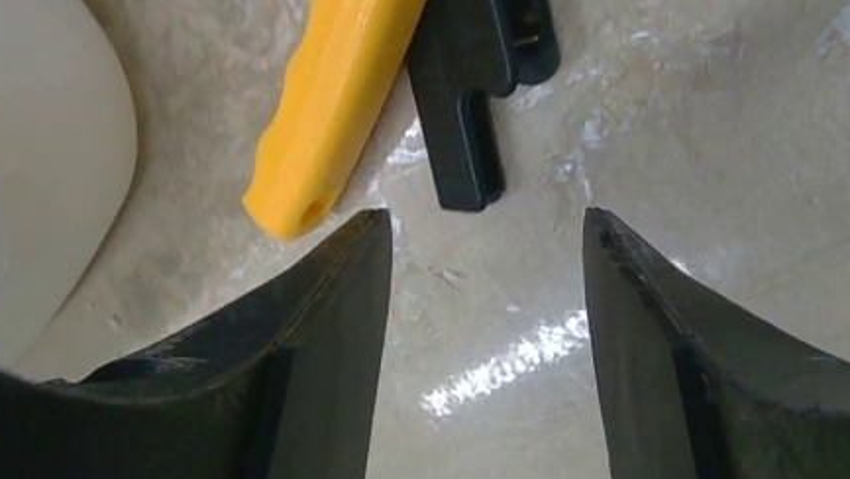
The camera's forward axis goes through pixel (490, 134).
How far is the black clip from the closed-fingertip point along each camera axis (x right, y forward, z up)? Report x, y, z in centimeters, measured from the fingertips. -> (0.0, 4.3, 4.1)
